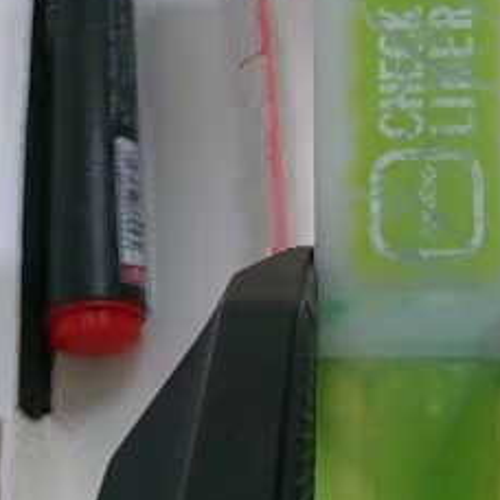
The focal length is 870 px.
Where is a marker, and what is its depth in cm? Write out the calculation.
Location: (95, 316)
Opposite edges: (51, 91), (134, 91)
Apparent size = 134 - 51 = 83 px
Actual size ≈ 1.5 cm
Distance from the camera = focal length × actual size / apparent size = 870 × 1.5 / 83 = 15.7 cm
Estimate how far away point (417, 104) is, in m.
0.091
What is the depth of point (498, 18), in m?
0.093
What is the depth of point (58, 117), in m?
0.159
